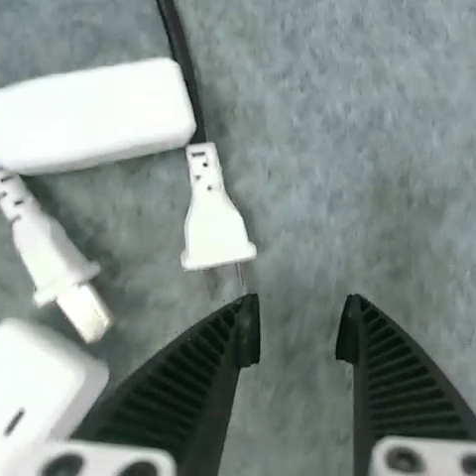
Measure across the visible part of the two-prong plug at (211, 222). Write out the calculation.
Actual size ≈ 4.1 cm
Opposite edges: (195, 144), (220, 265)
Size in the image = √((220 - 195)² + (265 - 144)²) = 124 px
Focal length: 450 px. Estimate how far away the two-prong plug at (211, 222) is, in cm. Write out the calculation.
Depth = focal length · actual size / size in the image = 450 · 4.1 / 124 = 14.9 cm
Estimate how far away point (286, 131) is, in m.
0.165
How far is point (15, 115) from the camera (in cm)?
11.4
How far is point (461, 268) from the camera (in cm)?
20.2
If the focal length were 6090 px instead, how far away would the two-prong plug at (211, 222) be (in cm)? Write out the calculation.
Depth = focal length · actual size / size in the image = 6090 · 4.1 / 124 = 201.4 cm
